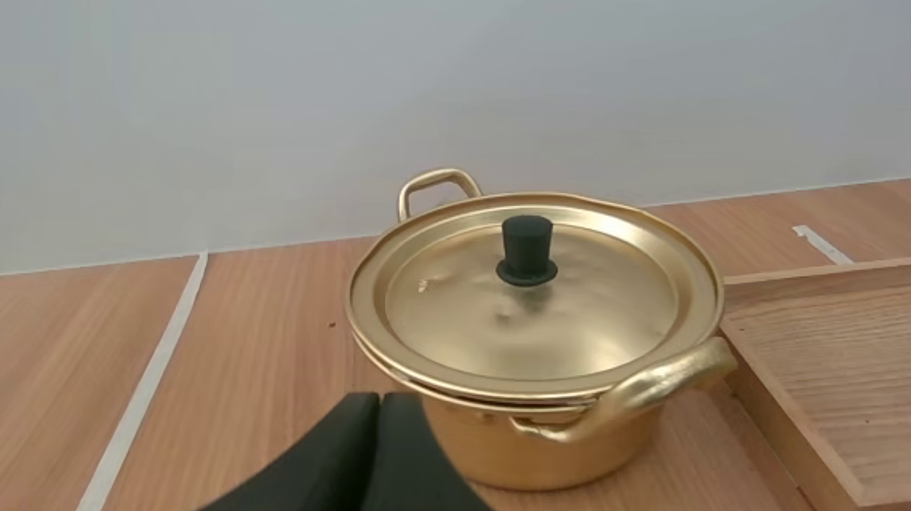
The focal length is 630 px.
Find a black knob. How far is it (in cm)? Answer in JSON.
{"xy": [528, 267], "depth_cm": 27.9}
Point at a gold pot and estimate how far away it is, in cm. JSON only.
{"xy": [545, 315], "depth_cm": 26.3}
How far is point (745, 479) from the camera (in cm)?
27.2
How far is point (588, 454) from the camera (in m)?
0.256
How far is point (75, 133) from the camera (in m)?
0.439
